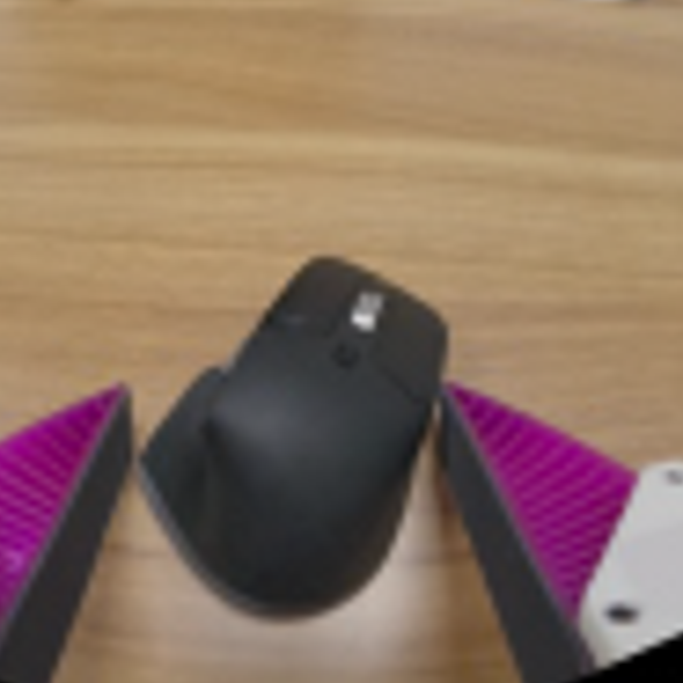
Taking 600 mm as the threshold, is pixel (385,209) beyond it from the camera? No
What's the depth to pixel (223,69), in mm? Roughly 303 mm.
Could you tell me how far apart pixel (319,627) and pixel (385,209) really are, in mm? Straight line: 167 mm.
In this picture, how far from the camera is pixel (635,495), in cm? Pixel (635,495) sits about 10.9 cm away.
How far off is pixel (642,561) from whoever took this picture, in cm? Somewhere near 8.9 cm.
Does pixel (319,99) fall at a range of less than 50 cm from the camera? Yes
